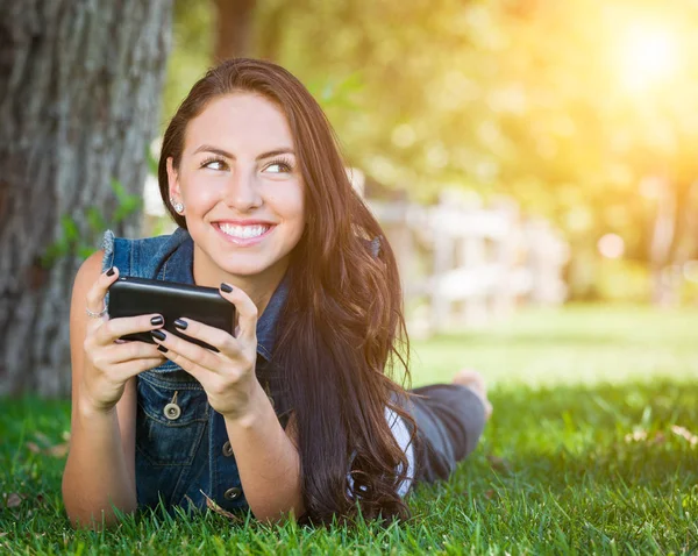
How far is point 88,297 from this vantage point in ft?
6.71

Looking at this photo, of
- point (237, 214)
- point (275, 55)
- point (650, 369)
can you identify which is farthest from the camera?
point (275, 55)

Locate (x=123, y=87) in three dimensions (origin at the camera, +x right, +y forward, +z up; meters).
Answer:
(-1.10, 4.48, 0.93)

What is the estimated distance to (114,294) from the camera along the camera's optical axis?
2014mm

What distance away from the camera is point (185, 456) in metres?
2.58

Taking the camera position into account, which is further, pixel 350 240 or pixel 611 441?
pixel 611 441

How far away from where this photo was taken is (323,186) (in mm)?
2367

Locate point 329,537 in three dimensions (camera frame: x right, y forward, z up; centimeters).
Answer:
(-4, 209, -59)

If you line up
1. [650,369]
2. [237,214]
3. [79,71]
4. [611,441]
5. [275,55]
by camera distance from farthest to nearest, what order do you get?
[275,55], [650,369], [79,71], [611,441], [237,214]

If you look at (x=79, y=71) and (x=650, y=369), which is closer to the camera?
(x=79, y=71)

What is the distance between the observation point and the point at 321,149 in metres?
2.37

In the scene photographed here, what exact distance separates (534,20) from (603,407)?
6.60 metres

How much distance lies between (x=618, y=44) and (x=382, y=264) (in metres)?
10.0

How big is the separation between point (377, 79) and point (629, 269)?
1813 centimetres

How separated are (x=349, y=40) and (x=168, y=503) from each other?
862 centimetres

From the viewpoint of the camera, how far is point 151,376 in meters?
2.49

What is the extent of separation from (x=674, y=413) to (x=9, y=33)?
352cm

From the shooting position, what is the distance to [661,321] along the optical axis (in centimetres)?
1458

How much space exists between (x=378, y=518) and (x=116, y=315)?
2.78 feet

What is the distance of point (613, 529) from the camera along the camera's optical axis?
221cm

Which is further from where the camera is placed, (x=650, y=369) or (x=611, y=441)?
(x=650, y=369)

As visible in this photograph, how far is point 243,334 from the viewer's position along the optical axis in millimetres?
1980

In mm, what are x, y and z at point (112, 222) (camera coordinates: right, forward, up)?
(-1156, 4488, 270)
